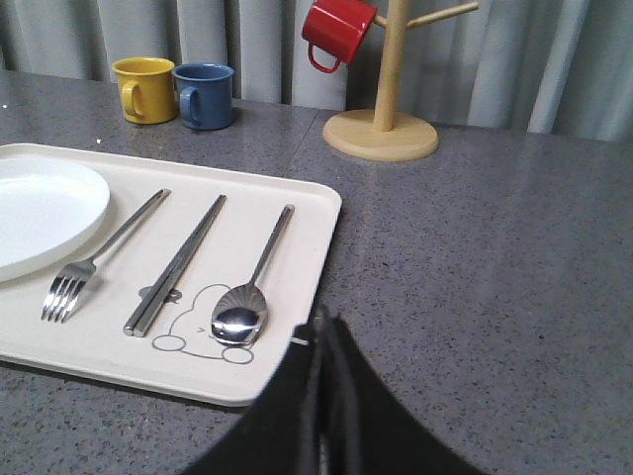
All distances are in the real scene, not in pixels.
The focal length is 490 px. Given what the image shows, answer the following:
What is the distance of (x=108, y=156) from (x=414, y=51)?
42.6 centimetres

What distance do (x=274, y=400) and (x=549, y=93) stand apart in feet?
2.25

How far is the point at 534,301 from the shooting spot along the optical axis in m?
0.38

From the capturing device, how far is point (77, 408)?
27.8cm

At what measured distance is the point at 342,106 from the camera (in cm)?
73.2

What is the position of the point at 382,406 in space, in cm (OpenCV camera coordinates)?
(1.1, 2.9, 7.8)

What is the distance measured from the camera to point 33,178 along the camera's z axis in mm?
481

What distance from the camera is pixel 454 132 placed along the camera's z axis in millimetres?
664

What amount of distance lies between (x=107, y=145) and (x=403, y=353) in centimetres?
42.2

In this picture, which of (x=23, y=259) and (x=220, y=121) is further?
(x=220, y=121)

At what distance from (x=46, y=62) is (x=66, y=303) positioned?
0.59m

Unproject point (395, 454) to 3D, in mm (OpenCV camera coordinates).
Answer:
(11, 30, 65)

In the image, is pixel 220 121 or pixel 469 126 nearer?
pixel 220 121

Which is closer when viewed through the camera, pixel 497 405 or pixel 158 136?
pixel 497 405

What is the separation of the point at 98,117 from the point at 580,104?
2.111 ft

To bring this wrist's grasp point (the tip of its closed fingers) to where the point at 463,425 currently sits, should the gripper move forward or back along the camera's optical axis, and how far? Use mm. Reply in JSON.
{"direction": "forward", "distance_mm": 166}

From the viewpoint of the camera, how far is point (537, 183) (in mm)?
547

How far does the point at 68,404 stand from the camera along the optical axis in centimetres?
28.0

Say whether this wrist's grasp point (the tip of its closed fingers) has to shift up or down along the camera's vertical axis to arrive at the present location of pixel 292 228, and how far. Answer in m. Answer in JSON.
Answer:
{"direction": "up", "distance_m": 0.030}

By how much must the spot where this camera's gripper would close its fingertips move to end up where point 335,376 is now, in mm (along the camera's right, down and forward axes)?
(1, -5, -28)

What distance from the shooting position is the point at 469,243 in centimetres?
43.9

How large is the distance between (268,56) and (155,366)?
20.61 inches

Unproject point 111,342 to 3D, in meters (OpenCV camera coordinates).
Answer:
(-0.131, 0.076, 0.318)

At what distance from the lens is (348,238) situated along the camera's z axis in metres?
0.43

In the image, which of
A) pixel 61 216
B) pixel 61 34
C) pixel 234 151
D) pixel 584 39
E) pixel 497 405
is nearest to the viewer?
pixel 497 405

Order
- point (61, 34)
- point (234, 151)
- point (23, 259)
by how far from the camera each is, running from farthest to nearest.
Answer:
point (61, 34)
point (234, 151)
point (23, 259)

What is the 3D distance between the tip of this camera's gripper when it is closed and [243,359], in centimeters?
20.9
